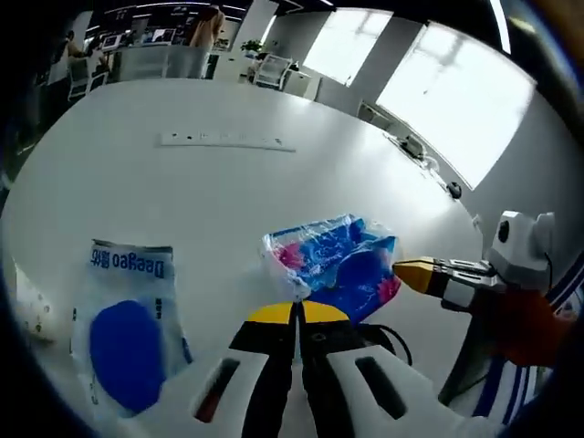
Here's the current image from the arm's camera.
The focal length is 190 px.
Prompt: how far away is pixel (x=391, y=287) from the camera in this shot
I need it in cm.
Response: 17.7 cm.

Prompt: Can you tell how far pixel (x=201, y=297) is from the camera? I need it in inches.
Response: 6.1 in.

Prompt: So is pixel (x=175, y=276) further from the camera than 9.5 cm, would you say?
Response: Yes.

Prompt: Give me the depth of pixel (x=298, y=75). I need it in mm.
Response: 2576 mm.

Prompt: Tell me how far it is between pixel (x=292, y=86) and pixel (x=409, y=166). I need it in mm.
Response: 2760 mm.

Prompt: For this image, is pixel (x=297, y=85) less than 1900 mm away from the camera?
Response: No.

